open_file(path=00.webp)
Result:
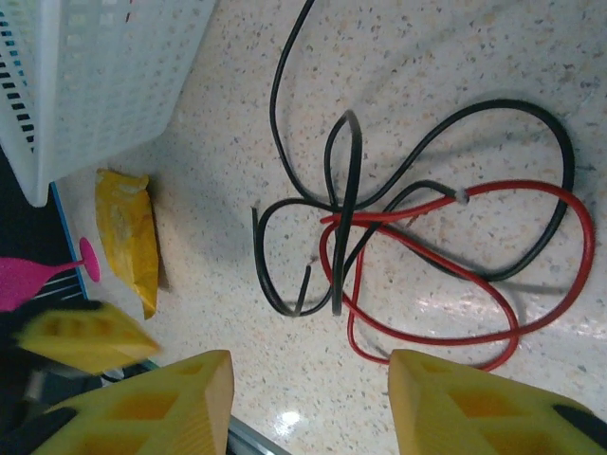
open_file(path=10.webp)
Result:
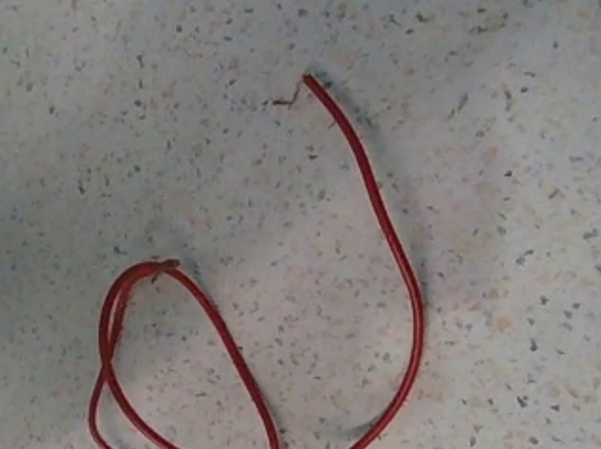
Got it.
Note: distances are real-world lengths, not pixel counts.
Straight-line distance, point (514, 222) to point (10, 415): 26.3 cm.
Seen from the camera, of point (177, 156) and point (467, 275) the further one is point (177, 156).
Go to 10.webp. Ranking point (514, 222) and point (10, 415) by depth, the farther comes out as point (10, 415).
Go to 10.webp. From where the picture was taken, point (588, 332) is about 20.2 cm away.
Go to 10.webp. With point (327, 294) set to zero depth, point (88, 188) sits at 5.8 cm.
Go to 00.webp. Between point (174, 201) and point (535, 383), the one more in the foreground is point (535, 383).
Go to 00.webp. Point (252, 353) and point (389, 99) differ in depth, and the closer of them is point (389, 99).
